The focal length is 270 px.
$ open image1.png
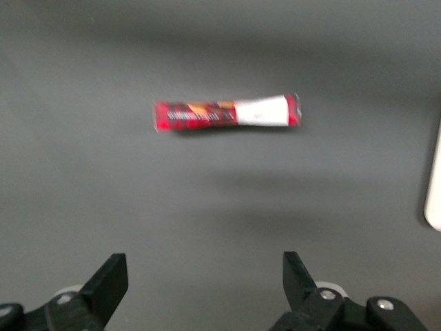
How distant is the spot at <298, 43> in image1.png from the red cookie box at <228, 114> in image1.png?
About 0.207 metres
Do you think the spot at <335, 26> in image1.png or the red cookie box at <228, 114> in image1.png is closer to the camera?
The red cookie box at <228, 114> in image1.png
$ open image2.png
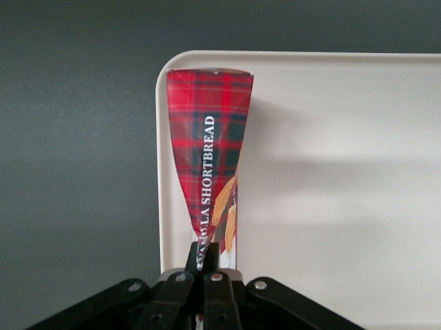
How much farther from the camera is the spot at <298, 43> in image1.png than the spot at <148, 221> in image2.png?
0.218 metres
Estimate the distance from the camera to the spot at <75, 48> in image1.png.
About 0.478 metres
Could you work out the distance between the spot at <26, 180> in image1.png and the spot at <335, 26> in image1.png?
About 0.641 metres
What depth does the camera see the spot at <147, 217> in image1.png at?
About 0.521 metres
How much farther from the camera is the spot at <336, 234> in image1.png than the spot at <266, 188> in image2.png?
0.270 metres
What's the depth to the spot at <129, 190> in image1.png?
About 0.514 metres
